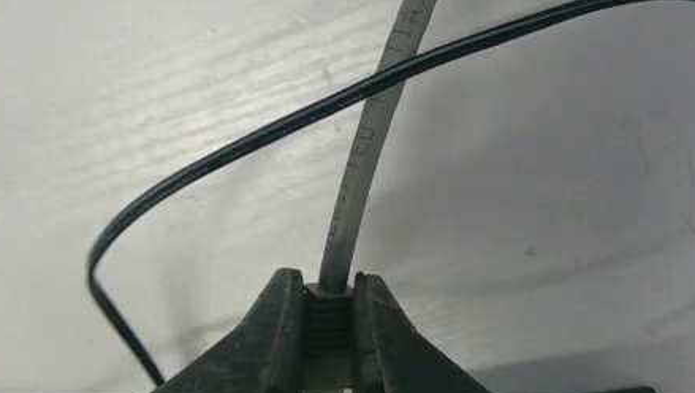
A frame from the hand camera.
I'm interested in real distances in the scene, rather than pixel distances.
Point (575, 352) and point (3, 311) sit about 6.5 inches from each other.
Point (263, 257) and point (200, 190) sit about 1.0 inches from each other.
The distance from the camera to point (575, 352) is 7.2 inches.
